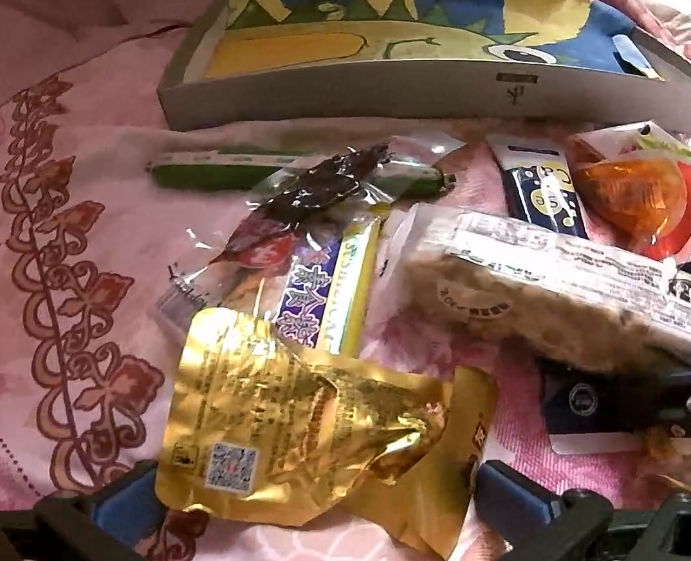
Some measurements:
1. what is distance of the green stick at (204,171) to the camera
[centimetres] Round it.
Approx. 22 centimetres.
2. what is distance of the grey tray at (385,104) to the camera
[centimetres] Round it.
Approx. 23 centimetres.
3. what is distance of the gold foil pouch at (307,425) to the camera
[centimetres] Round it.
Approx. 12 centimetres.
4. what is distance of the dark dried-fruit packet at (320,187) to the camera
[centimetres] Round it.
Approx. 20 centimetres.
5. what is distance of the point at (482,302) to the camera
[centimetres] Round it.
Approx. 16 centimetres.
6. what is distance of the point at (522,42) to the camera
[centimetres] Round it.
Approx. 35 centimetres.
